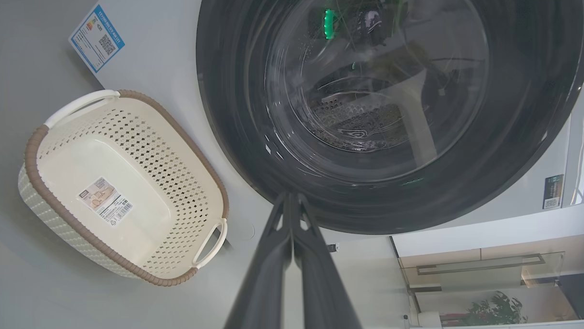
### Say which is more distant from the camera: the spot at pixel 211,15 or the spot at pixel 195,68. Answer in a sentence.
The spot at pixel 195,68 is the farther one.

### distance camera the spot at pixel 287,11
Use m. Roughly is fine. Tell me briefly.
About 0.35 metres.

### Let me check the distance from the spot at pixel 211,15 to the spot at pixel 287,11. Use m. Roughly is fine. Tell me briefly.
About 0.11 metres, straight-line.

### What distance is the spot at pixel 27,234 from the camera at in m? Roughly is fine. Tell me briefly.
Depth: 0.31 metres.

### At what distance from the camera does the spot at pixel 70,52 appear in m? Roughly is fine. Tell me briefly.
Maybe 0.38 metres.

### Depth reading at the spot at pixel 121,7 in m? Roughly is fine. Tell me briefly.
Roughly 0.35 metres from the viewpoint.

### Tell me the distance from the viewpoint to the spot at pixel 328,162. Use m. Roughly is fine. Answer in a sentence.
The spot at pixel 328,162 sits about 0.45 metres away.

